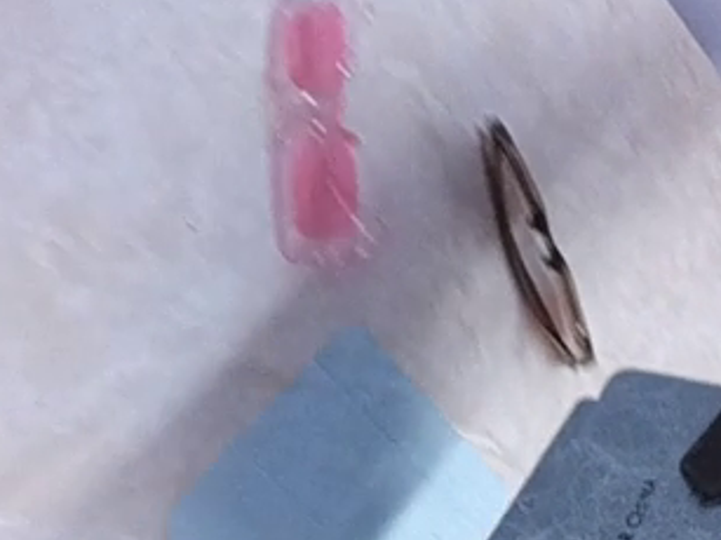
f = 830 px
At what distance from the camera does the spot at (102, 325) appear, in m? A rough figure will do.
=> 0.33 meters
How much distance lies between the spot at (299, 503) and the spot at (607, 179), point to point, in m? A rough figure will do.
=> 0.30 meters
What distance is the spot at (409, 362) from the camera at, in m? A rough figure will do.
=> 0.41 meters
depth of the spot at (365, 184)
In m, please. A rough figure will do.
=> 0.42 meters
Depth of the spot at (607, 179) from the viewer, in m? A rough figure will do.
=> 0.53 meters
